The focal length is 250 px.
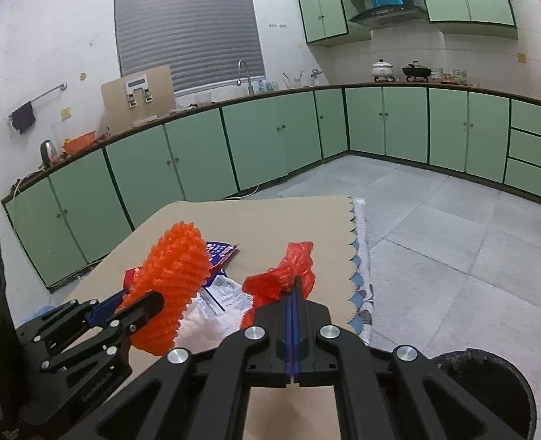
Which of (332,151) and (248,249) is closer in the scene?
(248,249)

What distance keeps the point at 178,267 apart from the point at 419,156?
2.327 meters

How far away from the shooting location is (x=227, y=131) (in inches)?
69.90

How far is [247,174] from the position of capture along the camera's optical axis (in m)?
1.986

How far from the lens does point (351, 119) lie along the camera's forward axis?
2382 millimetres

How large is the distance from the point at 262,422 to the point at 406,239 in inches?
47.90

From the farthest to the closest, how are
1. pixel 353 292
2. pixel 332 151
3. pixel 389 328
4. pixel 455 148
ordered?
1. pixel 332 151
2. pixel 455 148
3. pixel 389 328
4. pixel 353 292

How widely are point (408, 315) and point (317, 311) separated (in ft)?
2.898

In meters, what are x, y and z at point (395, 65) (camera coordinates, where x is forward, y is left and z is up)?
(2.114, -1.358, 1.750)

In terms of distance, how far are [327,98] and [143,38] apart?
1901mm

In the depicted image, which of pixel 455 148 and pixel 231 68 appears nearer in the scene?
pixel 455 148

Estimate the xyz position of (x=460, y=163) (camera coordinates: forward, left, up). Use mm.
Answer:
(1586, -1583, 479)

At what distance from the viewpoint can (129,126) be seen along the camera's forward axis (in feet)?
5.074

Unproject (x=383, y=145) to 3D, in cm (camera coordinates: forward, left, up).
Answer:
(219.6, -111.1, 74.8)

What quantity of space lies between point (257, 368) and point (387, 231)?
135.2 cm

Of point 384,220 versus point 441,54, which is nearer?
point 384,220

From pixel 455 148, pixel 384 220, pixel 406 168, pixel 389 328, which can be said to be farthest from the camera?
pixel 406 168

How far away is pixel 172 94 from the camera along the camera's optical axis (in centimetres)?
165.2

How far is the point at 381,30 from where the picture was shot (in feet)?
6.568

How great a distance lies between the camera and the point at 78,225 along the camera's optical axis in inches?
52.31

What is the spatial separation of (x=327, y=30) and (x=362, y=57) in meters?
0.567

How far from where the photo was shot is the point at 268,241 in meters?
0.445

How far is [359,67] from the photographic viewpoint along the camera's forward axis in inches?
98.62
